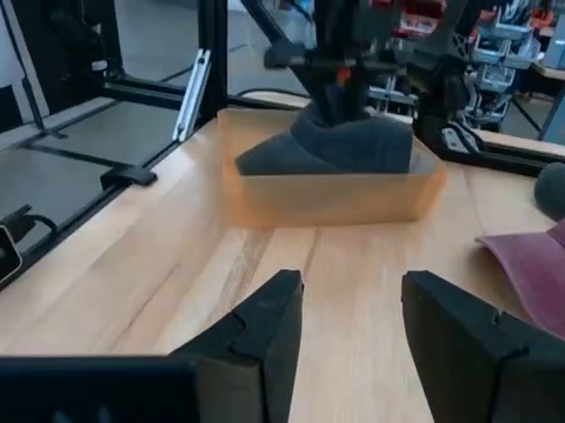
- The surface at (281,183) vs the surface at (35,71): is the first one nearer the camera? Return a boolean.
- True
- Please verify whether the lens is less than 100 centimetres from the surface at (208,166). Return a boolean.
- True
- how far away is the surface at (35,71) from the surface at (208,166)
Roughly is fine. Spell it out.
- Two hundred thirty-seven centimetres
